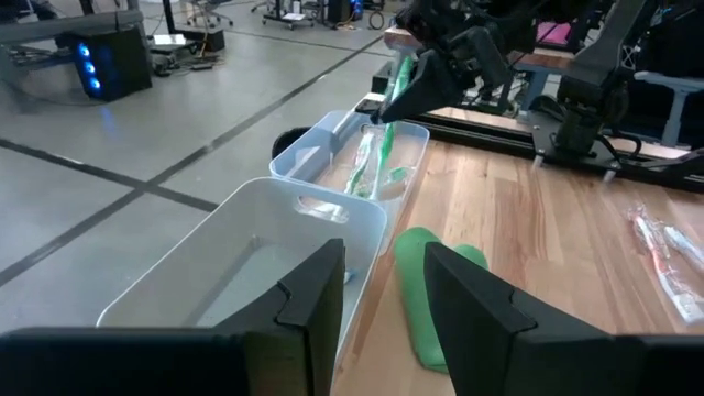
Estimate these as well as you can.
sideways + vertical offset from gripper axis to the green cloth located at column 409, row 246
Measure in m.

0.044 meters right, 0.108 meters down

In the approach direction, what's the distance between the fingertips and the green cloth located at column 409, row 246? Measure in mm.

approximately 221 millimeters

